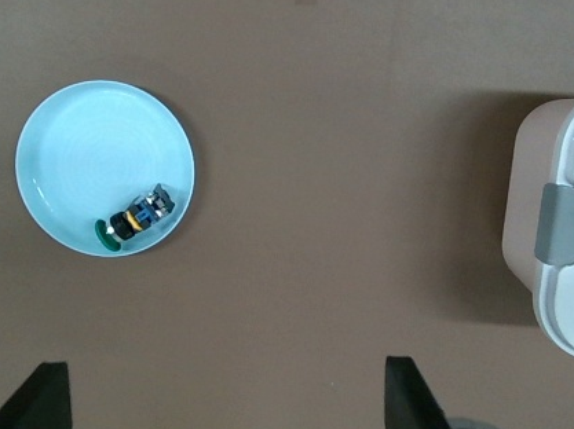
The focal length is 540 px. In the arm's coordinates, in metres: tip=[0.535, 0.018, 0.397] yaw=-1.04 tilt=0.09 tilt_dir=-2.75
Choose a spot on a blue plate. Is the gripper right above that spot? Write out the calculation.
Blue plate: pixel (88, 149)
Spot straight below the gripper: (259, 158)
Offset right in the image ~ -0.179 m
Offset up in the image ~ 0.015 m
Image right, in the arm's axes = (cos(yaw), sin(yaw)) = (cos(-1.04), sin(-1.04)) = (0.506, -0.862)
Image up, in the arm's axes = (-sin(yaw), cos(yaw)) = (0.862, 0.506)
Move = offset right * image right + offset up * image up = -0.179 * (0.506, -0.862) + 0.015 * (0.862, 0.506) = (-0.078, 0.162) m
New position = tip + move = (0.535, 0.018) + (-0.078, 0.162) = (0.457, 0.180) m
Distance to move = sqrt((-0.078)**2 + 0.162**2) = 0.180 m
Lined up (within 0.02 m)? 0.180 >= 0.02, so no
